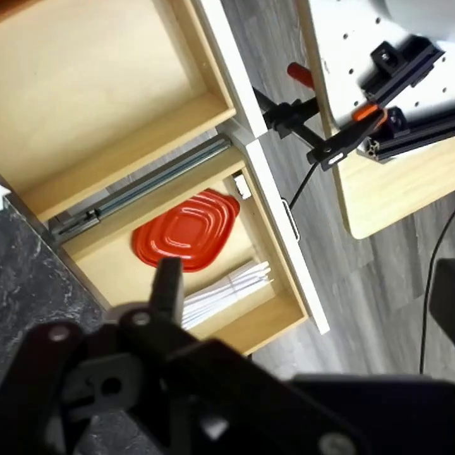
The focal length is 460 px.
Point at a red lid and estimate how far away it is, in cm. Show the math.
Pixel: (187, 234)
Edge pixels: (145, 262), (239, 208)
Apparent size = √((239 − 145)² + (262 − 208)²) = 108 px
True size ≈ 17.9 cm
Distance = focal length × true size / apparent size = 460 × 17.9 / 108 = 76.2 cm
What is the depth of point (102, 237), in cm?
63.3
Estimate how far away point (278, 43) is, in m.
1.404
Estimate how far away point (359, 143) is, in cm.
54.2
